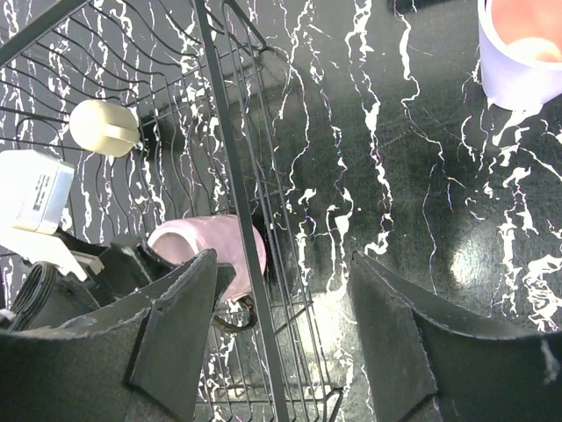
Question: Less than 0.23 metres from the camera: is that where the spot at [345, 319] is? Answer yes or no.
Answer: No

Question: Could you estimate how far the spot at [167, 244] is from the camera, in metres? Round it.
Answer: About 0.31 metres

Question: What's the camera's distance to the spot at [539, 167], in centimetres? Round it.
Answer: About 28 centimetres

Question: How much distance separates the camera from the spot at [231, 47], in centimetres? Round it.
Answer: About 41 centimetres

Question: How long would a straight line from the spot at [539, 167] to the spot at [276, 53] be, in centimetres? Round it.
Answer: About 28 centimetres

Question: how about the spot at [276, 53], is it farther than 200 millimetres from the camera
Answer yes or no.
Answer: Yes

